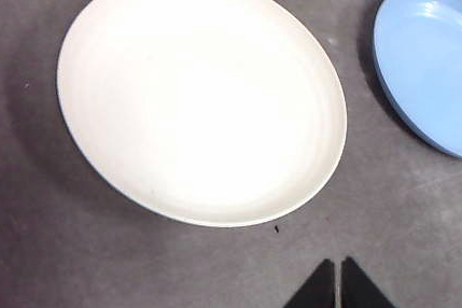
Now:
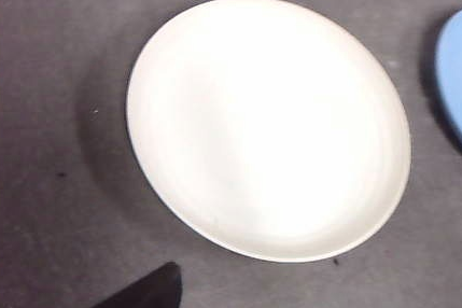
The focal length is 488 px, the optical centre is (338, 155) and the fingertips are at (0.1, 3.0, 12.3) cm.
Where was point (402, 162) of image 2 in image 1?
[340, 132]
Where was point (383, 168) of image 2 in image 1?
[322, 140]
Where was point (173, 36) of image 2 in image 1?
[104, 10]
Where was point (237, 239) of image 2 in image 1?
[175, 208]
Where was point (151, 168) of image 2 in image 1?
[85, 141]
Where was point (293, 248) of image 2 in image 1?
[232, 215]
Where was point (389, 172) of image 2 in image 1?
[327, 144]
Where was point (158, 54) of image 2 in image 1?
[89, 28]
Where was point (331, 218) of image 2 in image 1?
[269, 186]
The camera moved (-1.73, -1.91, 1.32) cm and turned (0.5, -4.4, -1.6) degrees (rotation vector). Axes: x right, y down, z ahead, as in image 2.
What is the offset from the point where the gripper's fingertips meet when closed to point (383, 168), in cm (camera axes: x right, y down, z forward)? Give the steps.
In image 1: (322, 140)
Lens distortion: small
With the camera's turn undone = (322, 140) rotated by (-0.5, 4.4, 1.6) degrees = (360, 144)
Shift in y = 144 - 168 = -24 px
Pixels from centre = 144 - 155 = -11 px
Depth = (focal length * move down - pixels from centre * move ahead) / shift = (488 * (-1.91) - (-11) * 1.32) / (-24) = (-932.08 - (-14.52)) / (-24) = -917.56 / (-24) = 38.2 cm
Right of the camera = (x - centre x) * depth / focal length = (383 - 338) * 38.2 / 488 = 3.5 cm
Down from the camera = (y - centre y) * depth / focal length = (168 - 155) * 38.2 / 488 = 1.0 cm
From the fingertips = (right, down, depth) - fingertips = (3.5, 1.0, 38.2) - (0.1, 3.0, 12.3) = (3.4, -2.0, 25.9) cm
Would closing now pinch that exact spot? no
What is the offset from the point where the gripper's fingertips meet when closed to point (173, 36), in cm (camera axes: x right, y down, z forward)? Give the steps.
In image 1: (104, 10)
Lens distortion: small
With the camera's turn undone = (104, 10) rotated by (-0.5, 4.4, 1.6) degrees = (153, 14)
Shift in y = 14 - 36 = -22 px
Pixels from centre = 14 - 155 = -141 px
Depth = (focal length * move down - pixels from centre * move ahead) / shift = (488 * (-1.91) - (-141) * 1.32) / (-22) = (-932.08 - (-186.12)) / (-22) = -745.96 / (-22) = 33.9 cm
Right of the camera = (x - centre x) * depth / focal length = (173 - 338) * 33.9 / 488 = -11.5 cm
Down from the camera = (y - centre y) * depth / focal length = (36 - 155) * 33.9 / 488 = -8.3 cm
From the fingertips = (right, down, depth) - fingertips = (-11.5, -8.3, 33.9) - (0.1, 3.0, 12.3) = (-11.6, -11.3, 21.6) cm
Would closing now pinch that exact spot? no
